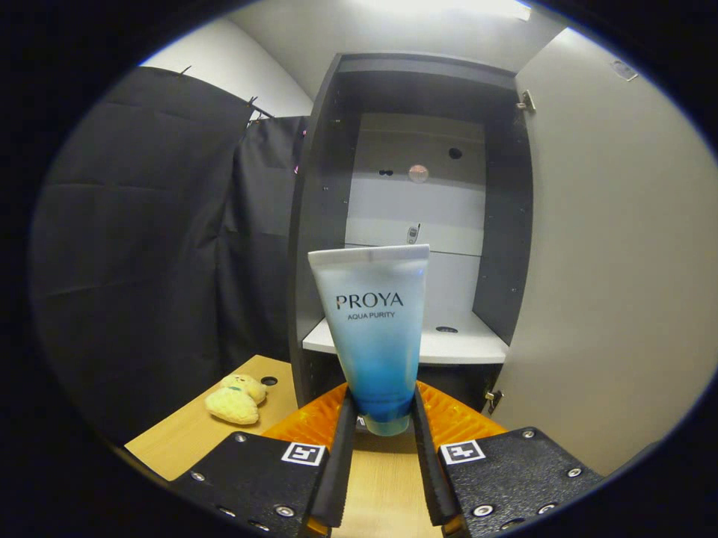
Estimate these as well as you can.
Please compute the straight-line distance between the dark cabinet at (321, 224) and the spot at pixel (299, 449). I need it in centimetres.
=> 39.2 centimetres.
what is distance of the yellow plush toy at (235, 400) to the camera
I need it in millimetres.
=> 448 millimetres.
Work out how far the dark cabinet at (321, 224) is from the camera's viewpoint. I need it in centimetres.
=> 41.7 centimetres.
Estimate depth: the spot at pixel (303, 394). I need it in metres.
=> 0.354 metres.
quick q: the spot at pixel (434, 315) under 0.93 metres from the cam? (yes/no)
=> Yes.
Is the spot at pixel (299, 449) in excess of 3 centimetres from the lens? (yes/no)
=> Yes.
